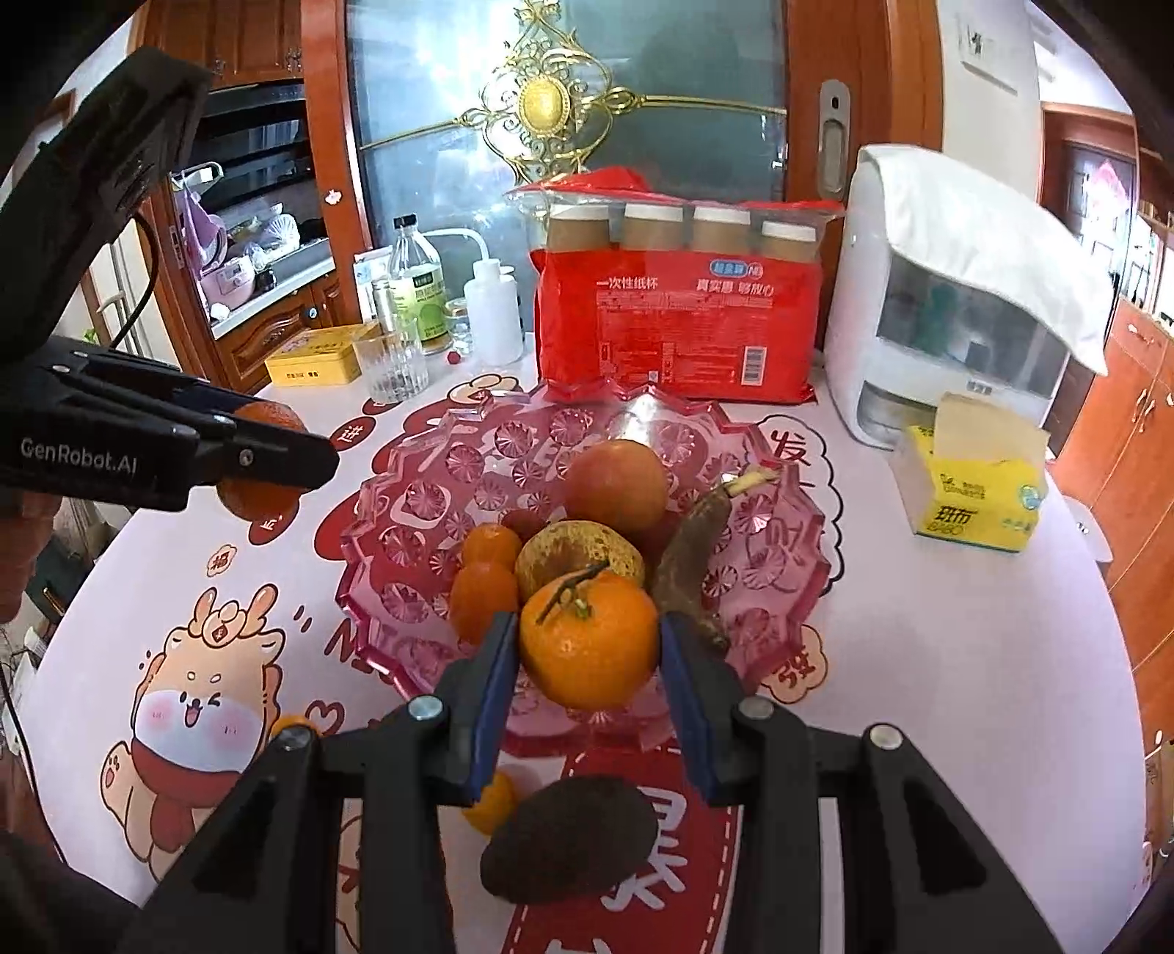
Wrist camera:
- the dark avocado at pixel [571, 836] depth estimate: 14cm
- the stemmed mandarin at pixel [588, 638] measured width: 4cm
- camera range to the stemmed mandarin at pixel [588, 638]: 10cm
